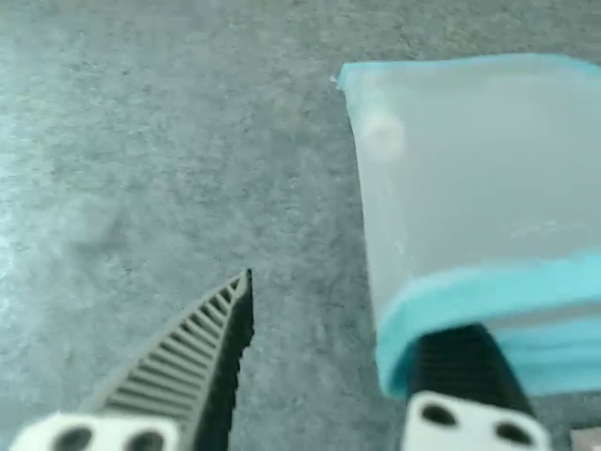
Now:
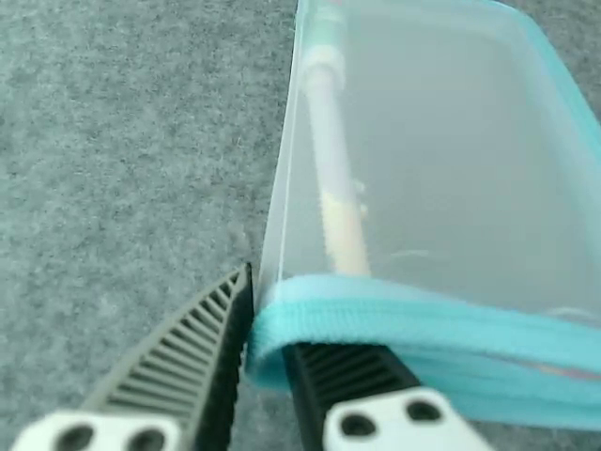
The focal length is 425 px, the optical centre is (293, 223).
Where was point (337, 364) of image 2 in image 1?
on the gripper
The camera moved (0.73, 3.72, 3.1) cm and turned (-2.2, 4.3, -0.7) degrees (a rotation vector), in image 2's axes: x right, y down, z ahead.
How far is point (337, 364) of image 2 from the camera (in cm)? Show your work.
Match in image 1: it moves with the camera, so can't triangulate
Depth by eye ≈ 8.2 cm
